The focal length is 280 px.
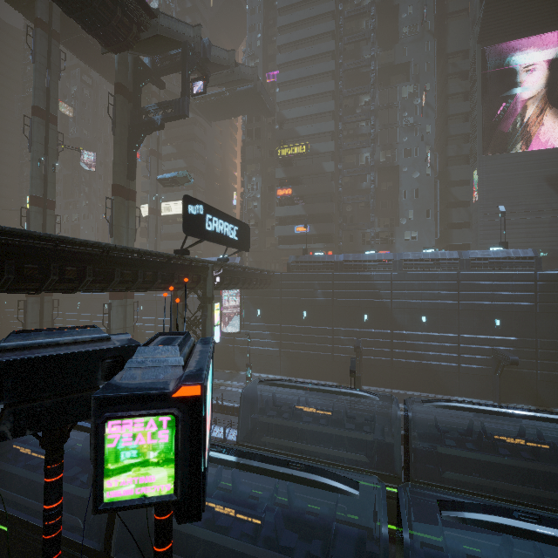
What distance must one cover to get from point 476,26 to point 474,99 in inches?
364

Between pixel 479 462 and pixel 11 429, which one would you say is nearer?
pixel 11 429

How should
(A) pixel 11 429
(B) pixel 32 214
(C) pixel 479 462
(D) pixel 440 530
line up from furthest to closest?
(B) pixel 32 214, (C) pixel 479 462, (D) pixel 440 530, (A) pixel 11 429

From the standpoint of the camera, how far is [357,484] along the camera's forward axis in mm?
7762

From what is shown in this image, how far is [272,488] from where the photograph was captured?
955cm

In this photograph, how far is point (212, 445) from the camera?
29.8 feet

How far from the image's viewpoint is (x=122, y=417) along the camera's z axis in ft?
9.69

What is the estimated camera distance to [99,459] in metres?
2.90

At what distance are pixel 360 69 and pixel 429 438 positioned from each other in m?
49.6

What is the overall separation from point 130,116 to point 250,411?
27.1m

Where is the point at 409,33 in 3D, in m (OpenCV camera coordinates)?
(19.01, -35.79, 40.69)

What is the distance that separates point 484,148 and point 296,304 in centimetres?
4981

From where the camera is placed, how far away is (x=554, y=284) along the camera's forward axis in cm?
2448

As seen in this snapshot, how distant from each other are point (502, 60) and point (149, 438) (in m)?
73.5

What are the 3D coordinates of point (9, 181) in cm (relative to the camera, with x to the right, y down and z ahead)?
(-7478, -2694, 7731)

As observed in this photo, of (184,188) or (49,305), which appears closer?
(49,305)

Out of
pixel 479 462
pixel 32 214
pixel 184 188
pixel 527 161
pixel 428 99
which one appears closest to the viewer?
pixel 479 462

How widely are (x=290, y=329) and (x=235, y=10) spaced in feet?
218

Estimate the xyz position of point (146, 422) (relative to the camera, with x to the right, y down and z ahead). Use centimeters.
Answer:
(-143, 155, 302)

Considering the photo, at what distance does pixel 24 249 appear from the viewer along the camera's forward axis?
9258 millimetres

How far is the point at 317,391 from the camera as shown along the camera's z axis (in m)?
14.5

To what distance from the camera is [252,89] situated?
3956 centimetres

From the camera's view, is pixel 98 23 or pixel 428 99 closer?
pixel 98 23
